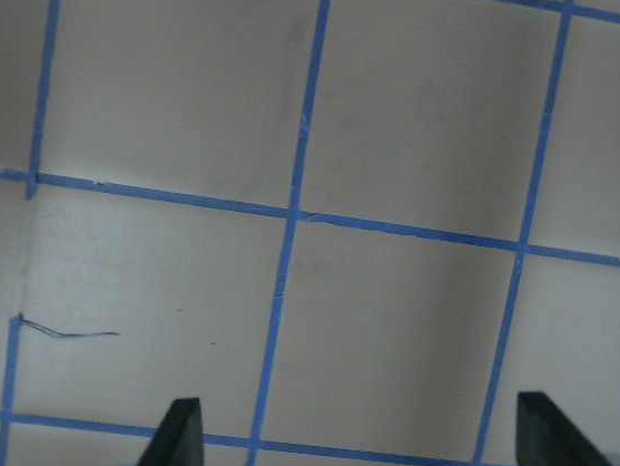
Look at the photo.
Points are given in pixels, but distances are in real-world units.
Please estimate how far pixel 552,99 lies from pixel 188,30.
14.2 inches
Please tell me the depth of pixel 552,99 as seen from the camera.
20.1 inches
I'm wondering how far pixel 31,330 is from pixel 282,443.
10.7 inches
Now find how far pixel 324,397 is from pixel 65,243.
11.7 inches
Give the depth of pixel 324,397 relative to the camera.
21.1 inches
